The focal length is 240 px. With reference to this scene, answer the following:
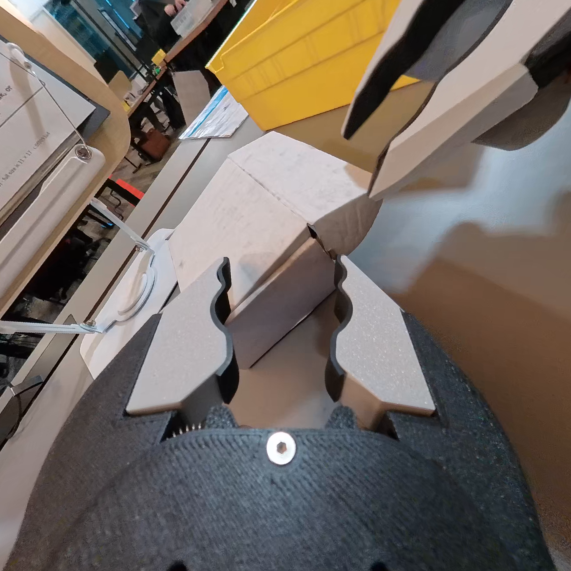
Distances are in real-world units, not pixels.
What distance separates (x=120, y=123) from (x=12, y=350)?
2026 millimetres

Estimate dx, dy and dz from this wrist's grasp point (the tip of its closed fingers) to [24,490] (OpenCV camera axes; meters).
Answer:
(-0.301, 0.251, 0.124)

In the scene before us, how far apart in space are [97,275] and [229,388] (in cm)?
56.2

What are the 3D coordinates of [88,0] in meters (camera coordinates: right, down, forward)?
(-3.484, -5.028, 4.230)

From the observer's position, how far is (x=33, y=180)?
198 millimetres

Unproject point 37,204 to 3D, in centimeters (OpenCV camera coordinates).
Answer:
(-19.7, -6.4, 19.0)

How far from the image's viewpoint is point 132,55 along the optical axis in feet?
12.780

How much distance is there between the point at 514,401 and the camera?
0.104 metres

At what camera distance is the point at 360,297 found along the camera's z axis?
0.333 feet

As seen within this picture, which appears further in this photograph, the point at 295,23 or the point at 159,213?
the point at 159,213

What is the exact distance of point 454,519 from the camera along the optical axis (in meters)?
0.041

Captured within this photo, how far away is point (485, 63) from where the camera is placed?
0.259 ft

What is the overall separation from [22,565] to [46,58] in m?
0.337

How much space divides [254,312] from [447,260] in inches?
4.79

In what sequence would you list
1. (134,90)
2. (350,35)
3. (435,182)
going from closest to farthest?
(435,182)
(350,35)
(134,90)

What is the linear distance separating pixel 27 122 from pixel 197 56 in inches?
96.47

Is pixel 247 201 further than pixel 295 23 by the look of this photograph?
No

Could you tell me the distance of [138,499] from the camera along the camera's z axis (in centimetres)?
4.3

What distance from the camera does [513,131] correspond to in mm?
102

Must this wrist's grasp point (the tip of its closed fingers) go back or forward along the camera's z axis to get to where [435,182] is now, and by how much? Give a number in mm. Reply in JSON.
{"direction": "forward", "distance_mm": 21}

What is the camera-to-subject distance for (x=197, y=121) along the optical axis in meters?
0.617

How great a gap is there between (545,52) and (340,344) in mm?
102

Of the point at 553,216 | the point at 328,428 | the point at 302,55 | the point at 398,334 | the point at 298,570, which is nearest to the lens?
the point at 298,570

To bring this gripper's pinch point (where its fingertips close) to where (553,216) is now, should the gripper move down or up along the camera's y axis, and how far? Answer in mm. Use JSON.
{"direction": "up", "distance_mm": 22}

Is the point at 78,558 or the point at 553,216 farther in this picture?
the point at 553,216

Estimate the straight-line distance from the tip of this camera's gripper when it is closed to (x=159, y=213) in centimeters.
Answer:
42.0

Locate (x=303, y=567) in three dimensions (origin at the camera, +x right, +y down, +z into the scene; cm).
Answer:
(0.3, 4.3, 3.7)
